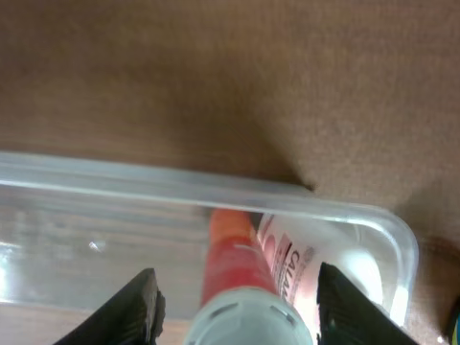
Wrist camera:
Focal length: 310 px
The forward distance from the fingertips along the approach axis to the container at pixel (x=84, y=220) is 11.6 cm.
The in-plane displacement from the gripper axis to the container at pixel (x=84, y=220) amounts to 10.2 cm left and 5.4 cm down.
